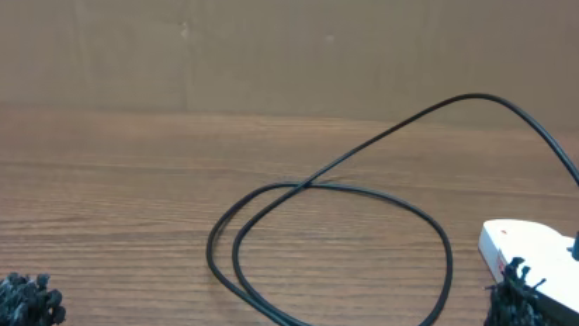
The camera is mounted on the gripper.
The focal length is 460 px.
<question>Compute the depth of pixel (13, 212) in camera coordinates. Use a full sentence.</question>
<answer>From where the picture was taken, pixel (13, 212) is about 422 mm away.</answer>
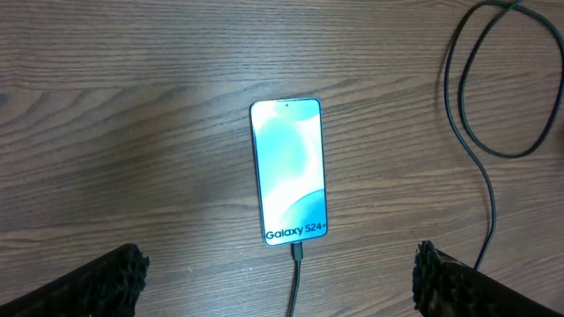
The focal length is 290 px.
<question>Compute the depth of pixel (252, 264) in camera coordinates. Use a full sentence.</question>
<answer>From where the picture was taken, pixel (252, 264) is about 325 mm away.</answer>
